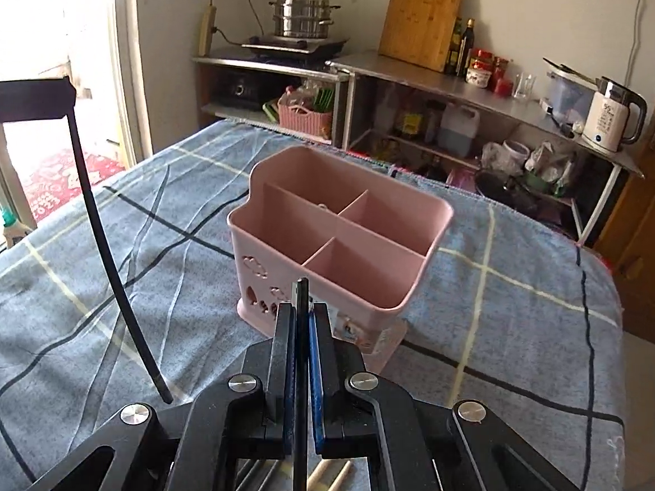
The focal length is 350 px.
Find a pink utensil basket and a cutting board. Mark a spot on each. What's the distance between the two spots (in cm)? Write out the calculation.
Pink utensil basket: pixel (320, 217), depth ≈ 25.9 cm
Cutting board: pixel (423, 9), depth ≈ 117.8 cm
Gap across the image ≈ 105.0 cm
Depth gap = 117.8 - 25.9 = 91.9 cm
Total distance = √(gap across the image² + depth gap²) = √(105.0² + 91.9²) = 139.5 cm
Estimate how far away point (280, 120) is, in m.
1.376
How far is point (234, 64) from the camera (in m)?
1.287
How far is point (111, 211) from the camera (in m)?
0.434
